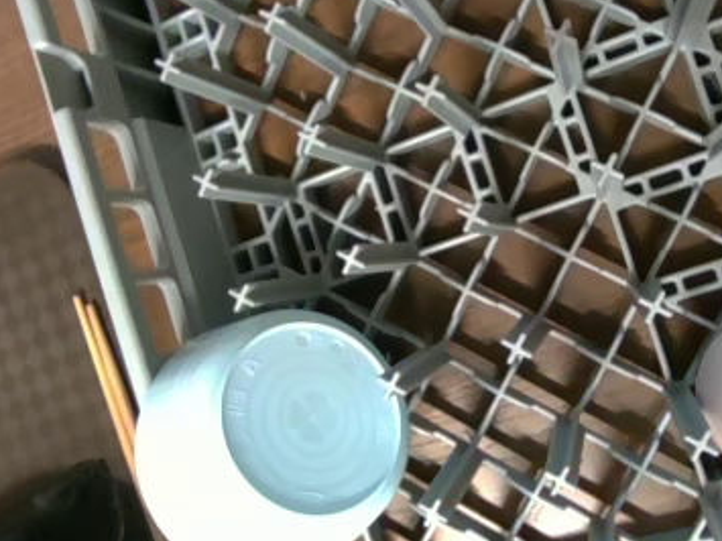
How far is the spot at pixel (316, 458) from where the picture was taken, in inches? 10.7 inches
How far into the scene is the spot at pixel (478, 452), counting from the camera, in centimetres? 32.9 centimetres
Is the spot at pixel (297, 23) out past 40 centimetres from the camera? No
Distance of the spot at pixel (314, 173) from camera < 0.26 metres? No
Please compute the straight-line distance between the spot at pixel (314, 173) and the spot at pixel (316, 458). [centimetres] 15.9 centimetres
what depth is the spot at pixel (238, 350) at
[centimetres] 27.5 centimetres
